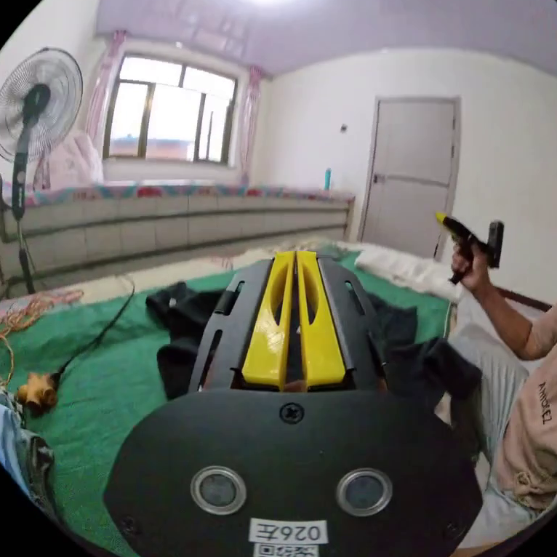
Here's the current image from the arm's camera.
If you measured from the camera, would pixel (371, 409) or pixel (426, 220) be closer?
[1] pixel (371, 409)
[2] pixel (426, 220)
1
Tell me the distance between the camera and pixel (354, 88).
[1] 3.9 m
[2] 2.2 m
2
Range to pixel (214, 161)?
[1] 1.8 m
[2] 3.3 m
[3] 6.0 m
[4] 1.0 m
2
Is pixel (395, 288) further away from the camera than pixel (355, 167)?
[1] No
[2] Yes
1
What's the straight distance from pixel (395, 288) over to pixel (426, 220)?
[1] 0.9 m
[2] 2.0 m
[3] 1.3 m
2
What's the 3D distance pixel (371, 409) to pixel (214, 161)?
[1] 6.4 m
[2] 4.1 m
2
Determine whether pixel (352, 198) is located at a distance greater than 2 m from the camera.
[1] Yes
[2] No
1
